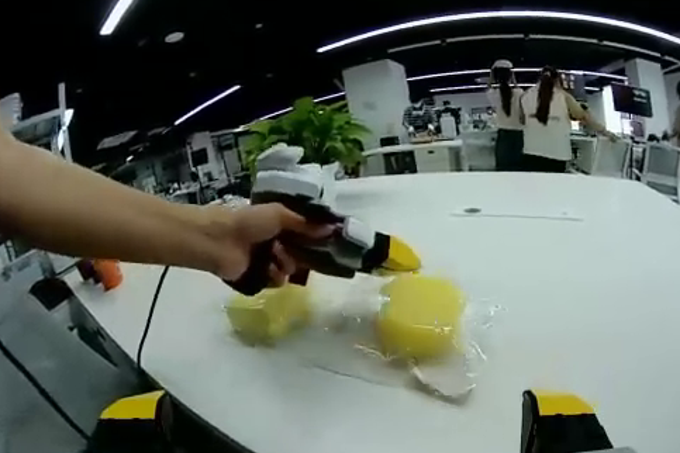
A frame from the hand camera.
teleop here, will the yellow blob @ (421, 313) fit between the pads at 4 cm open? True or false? False.
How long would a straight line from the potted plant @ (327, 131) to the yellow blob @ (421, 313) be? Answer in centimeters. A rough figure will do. About 65 cm.
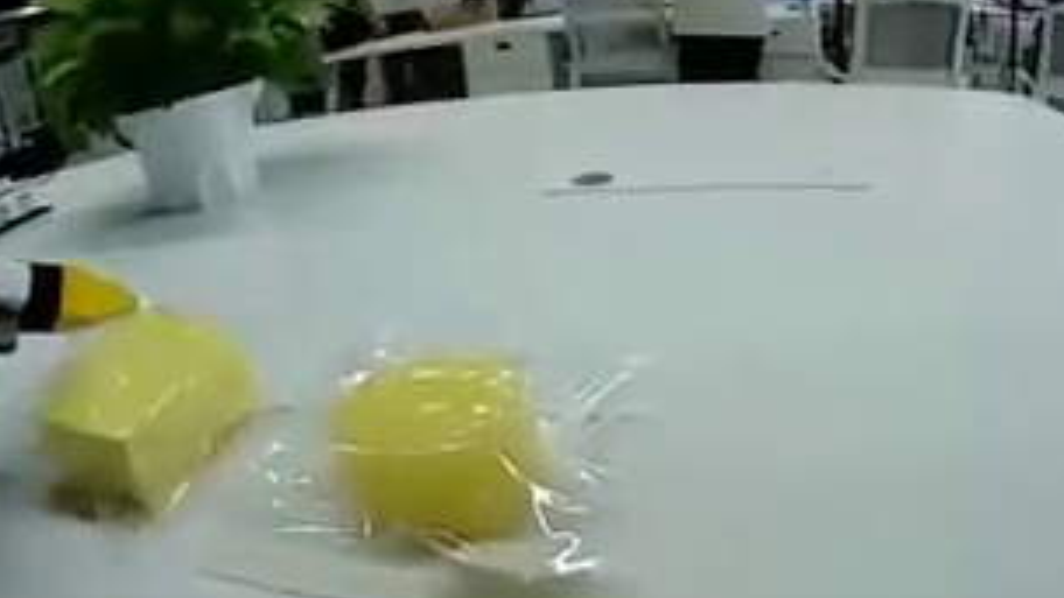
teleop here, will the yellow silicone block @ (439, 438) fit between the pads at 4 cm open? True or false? False.
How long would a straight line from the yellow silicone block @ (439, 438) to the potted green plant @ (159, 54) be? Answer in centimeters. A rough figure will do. About 65 cm.
